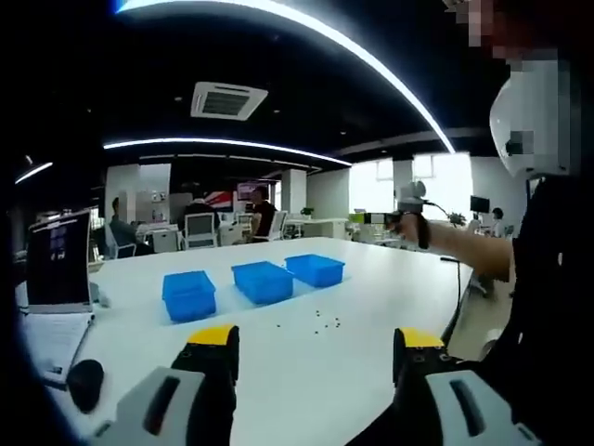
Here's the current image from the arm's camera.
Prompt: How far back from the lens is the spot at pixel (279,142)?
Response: 385.5cm

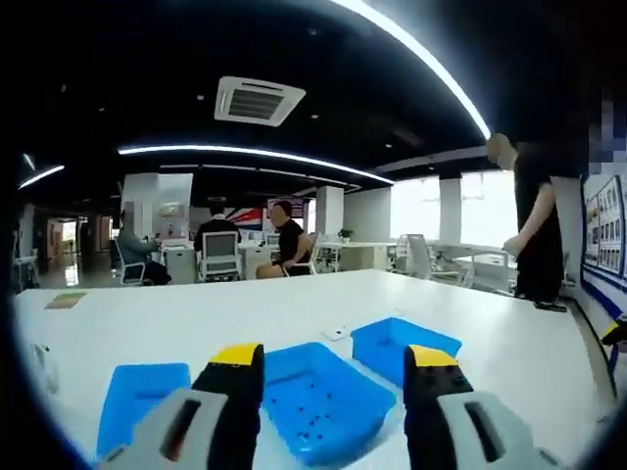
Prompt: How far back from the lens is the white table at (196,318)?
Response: 44.1cm

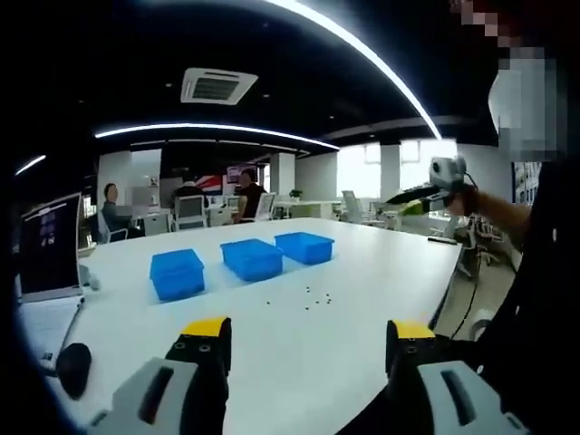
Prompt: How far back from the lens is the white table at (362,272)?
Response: 46.3cm

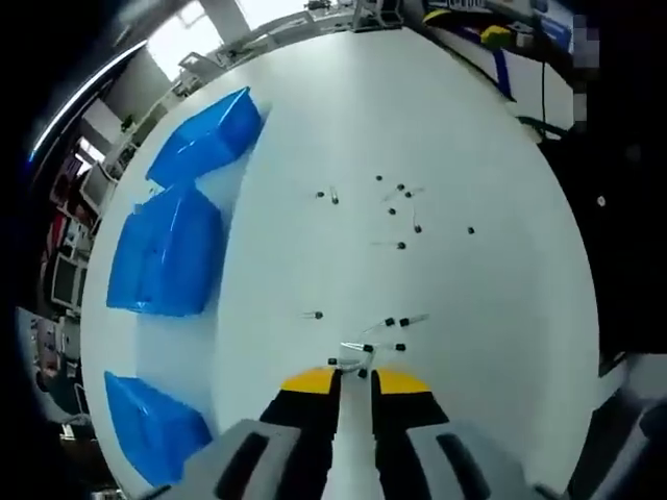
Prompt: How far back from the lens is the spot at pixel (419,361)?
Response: 12.1cm

